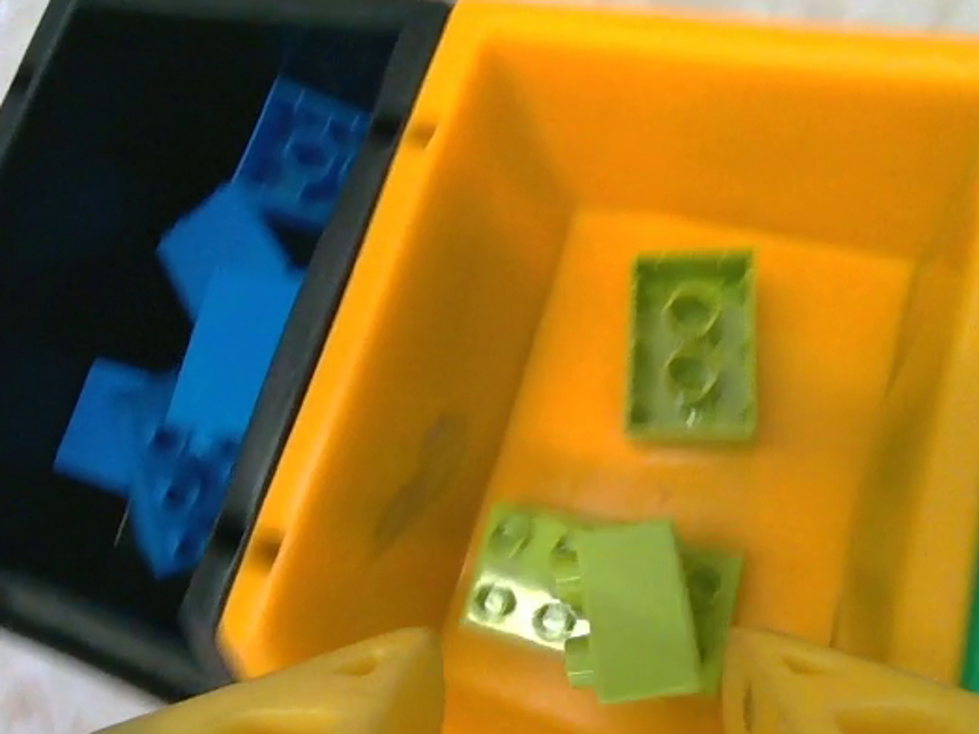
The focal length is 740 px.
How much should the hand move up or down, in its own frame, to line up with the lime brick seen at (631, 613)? down 4 cm
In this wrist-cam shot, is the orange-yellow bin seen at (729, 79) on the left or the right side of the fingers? right
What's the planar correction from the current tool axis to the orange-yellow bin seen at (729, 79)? right 3 cm, then up 6 cm
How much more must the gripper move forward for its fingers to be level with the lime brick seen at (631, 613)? 6 cm
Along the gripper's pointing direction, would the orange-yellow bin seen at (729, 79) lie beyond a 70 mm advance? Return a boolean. true
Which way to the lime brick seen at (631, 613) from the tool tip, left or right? right
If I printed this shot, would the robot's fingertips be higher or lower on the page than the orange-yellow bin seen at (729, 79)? lower
